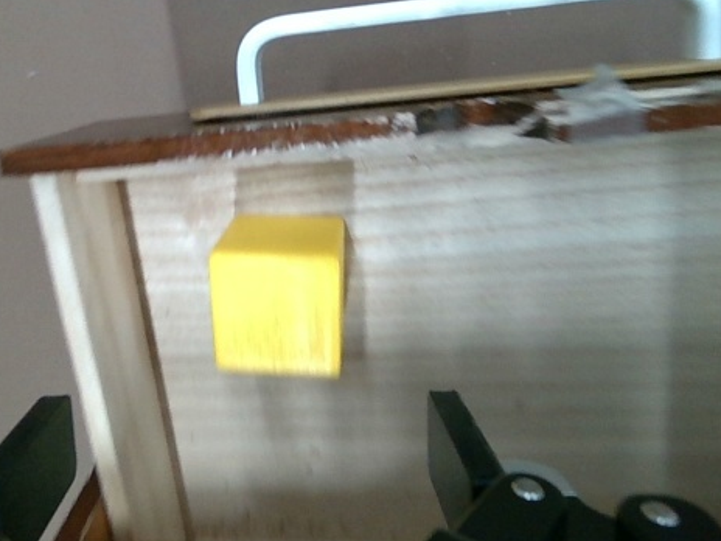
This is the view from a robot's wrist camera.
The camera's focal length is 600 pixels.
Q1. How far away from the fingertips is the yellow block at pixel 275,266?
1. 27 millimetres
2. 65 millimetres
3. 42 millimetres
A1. 2

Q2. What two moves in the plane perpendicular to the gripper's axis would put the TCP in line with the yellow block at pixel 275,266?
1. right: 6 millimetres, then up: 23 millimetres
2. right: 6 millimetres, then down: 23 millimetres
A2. 1

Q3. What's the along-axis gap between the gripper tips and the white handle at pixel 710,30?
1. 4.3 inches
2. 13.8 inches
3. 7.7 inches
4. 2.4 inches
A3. 4

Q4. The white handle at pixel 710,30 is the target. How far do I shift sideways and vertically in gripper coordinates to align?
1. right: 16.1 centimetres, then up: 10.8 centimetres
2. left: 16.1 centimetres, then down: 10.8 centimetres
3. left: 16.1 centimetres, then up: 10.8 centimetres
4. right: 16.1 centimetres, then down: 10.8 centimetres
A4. 1

